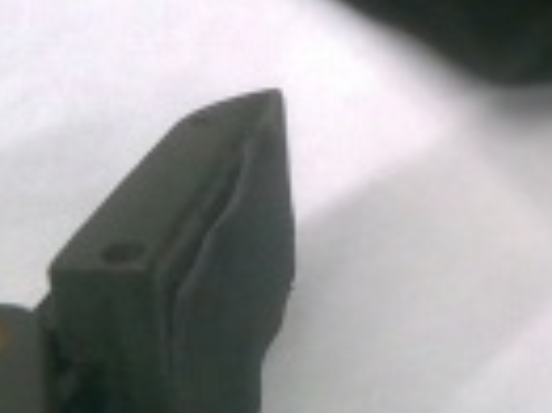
**Question:** If I'm looking through this camera, how far away is point column 465, row 381? Round it. Say it as you would aloud.
**Answer:** twelve centimetres

**Question:** Along the camera's optical axis, how much farther is point column 444, row 394 than point column 271, row 111? Round it. Say it as you would aloud.
**Answer:** three centimetres

**Question:** How far would I have to move to get from point column 444, row 394 to point column 107, row 27 in a straight line? Round it. Say it as you would aloud.
**Answer:** seven centimetres

**Question:** depth from camera for point column 541, row 402
Round it. Say it as you would aloud.
**Answer:** twelve centimetres

**Question:** What is the direct line distance between point column 541, row 402 and point column 120, row 40? Round it. Say it as you would aloud.
**Answer:** eight centimetres

**Question:** From the camera, how far is point column 120, row 40? Round it. Say it as you would aloud.
**Answer:** fourteen centimetres

**Question:** what is distance of point column 107, row 27 to the camera
Round it. Say it as you would aloud.
**Answer:** fourteen centimetres

**Question:** What is the Euclidean distance between point column 120, row 73 and point column 465, row 381? Round it. Say it as you would aloud.
**Answer:** six centimetres

